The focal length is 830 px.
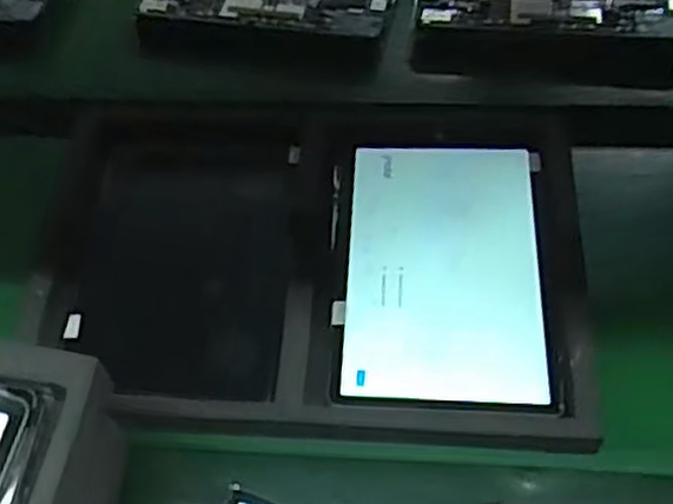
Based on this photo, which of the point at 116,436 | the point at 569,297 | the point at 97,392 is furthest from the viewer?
the point at 569,297

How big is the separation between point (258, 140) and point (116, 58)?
0.248 m

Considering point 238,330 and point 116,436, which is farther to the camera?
point 238,330

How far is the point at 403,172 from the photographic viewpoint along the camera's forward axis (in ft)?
2.427

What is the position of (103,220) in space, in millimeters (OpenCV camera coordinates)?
(-201, -27, 705)

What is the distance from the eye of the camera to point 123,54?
891 millimetres

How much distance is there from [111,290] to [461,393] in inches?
11.17

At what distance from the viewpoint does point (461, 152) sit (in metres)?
0.751

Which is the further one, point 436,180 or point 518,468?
point 436,180

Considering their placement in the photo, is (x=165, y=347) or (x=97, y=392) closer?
(x=97, y=392)

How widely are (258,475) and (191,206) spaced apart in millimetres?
249

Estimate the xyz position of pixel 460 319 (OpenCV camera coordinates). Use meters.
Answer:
(0.095, 0.052, 0.642)

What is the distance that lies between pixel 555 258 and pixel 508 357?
102mm

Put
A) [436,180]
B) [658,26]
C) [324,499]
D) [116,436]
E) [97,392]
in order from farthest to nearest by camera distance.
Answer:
[658,26] > [436,180] > [324,499] > [116,436] > [97,392]

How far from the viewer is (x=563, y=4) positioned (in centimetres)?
85.6

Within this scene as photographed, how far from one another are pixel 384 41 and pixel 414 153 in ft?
0.561

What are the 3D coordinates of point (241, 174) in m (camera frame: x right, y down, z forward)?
(-0.085, -0.069, 0.737)

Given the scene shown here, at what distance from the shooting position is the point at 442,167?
74.3cm

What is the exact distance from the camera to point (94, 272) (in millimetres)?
669

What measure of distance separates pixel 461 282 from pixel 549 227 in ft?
0.303

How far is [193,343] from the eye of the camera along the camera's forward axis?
61.5cm

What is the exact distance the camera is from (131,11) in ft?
2.871

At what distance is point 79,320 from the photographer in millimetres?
646
